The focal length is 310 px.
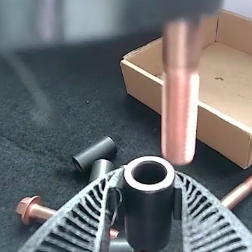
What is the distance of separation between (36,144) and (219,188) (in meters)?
0.169

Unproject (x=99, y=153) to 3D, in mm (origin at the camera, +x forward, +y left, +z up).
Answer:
(264, 22, -23)

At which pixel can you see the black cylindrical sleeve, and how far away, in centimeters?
[149,209], 11.9 centimeters

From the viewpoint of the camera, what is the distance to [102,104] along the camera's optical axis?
33.3 centimetres

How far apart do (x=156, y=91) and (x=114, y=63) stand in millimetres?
120

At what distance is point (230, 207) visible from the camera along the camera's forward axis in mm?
217

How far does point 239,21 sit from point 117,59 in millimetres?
155

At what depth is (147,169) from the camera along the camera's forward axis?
129 millimetres

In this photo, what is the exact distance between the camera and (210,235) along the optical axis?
0.092 meters

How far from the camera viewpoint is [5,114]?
13.40 inches

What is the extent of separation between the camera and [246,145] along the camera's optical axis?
0.232 metres

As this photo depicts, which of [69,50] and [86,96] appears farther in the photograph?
[69,50]

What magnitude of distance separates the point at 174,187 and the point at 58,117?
0.226 metres

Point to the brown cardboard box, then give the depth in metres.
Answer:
(214, 126), 0.247 metres

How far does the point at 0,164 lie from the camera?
11.37 inches

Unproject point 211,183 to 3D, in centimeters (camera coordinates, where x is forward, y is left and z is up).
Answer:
(24.2, -6.7, -4.6)

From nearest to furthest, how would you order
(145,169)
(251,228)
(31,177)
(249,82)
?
1. (145,169)
2. (251,228)
3. (31,177)
4. (249,82)

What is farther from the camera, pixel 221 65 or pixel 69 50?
pixel 69 50

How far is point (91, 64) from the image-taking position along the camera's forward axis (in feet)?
1.298
